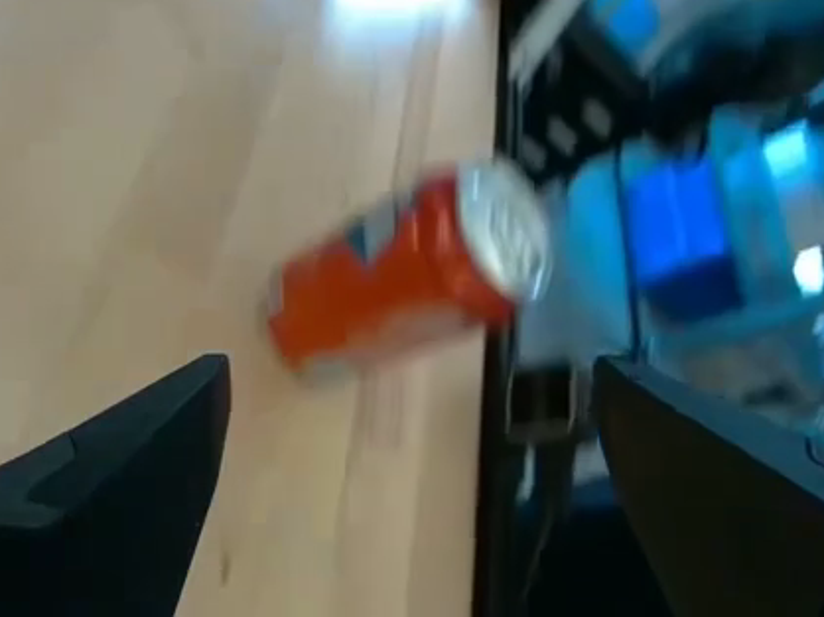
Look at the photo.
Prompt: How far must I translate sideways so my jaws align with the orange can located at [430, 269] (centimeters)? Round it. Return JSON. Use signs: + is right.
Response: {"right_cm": 2}

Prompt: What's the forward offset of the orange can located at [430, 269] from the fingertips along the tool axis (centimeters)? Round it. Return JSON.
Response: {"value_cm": 12}

